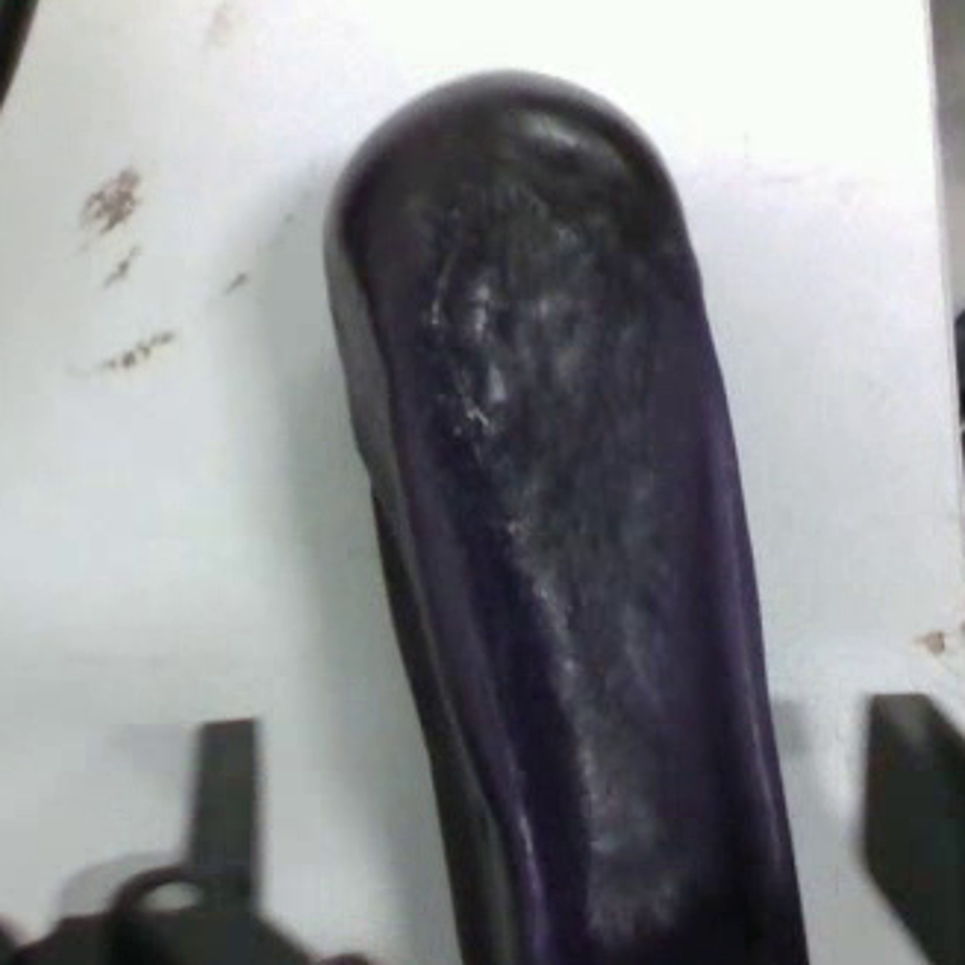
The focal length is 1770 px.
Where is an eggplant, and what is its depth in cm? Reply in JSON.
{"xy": [513, 272], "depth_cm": 19.3}
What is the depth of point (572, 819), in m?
0.185
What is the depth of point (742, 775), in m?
0.188
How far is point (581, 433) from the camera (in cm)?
19.1
